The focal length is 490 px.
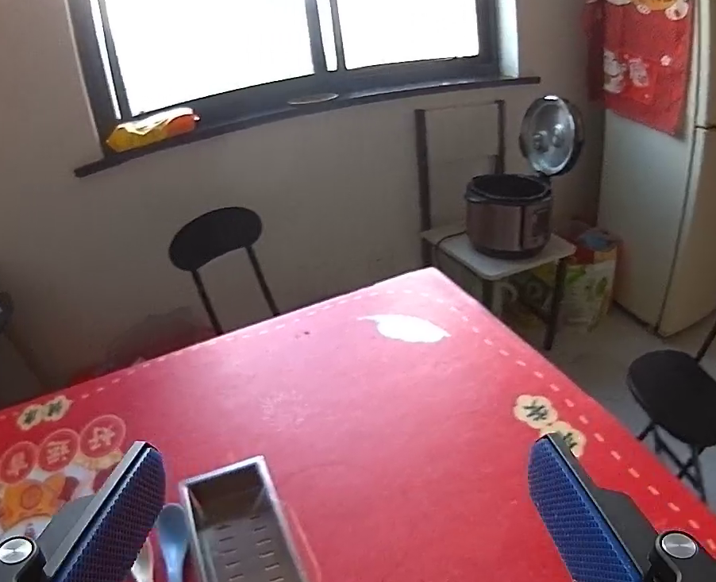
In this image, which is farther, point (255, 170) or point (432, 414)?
point (255, 170)

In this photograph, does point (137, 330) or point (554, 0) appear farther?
point (554, 0)

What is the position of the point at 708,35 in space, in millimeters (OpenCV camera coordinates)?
(1104, -821, 1095)

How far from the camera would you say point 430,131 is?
1.568 m

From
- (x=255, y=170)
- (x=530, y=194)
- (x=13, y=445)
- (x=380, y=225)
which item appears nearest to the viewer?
(x=13, y=445)

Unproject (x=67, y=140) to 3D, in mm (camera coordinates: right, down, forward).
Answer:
(-777, -417, 1115)

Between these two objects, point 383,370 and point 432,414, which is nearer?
point 432,414

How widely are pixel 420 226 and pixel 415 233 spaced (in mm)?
29

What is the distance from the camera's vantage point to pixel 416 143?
156.9 cm

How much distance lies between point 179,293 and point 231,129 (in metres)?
0.519

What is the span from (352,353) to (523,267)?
916 millimetres

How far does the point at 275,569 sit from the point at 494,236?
4.032 ft

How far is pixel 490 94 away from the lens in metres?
1.598

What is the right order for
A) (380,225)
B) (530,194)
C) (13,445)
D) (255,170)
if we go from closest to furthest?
(13,445) → (255,170) → (530,194) → (380,225)

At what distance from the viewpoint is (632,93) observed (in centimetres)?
148.9

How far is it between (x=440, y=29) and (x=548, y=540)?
1672 mm

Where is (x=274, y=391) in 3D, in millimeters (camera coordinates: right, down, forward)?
(-113, 134, 646)

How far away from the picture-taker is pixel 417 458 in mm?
527

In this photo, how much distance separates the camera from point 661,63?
1313mm

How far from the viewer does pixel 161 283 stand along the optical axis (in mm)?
1392

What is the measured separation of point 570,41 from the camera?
1617 millimetres

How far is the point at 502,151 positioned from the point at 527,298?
1.834ft

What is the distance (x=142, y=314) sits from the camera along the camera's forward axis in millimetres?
1401
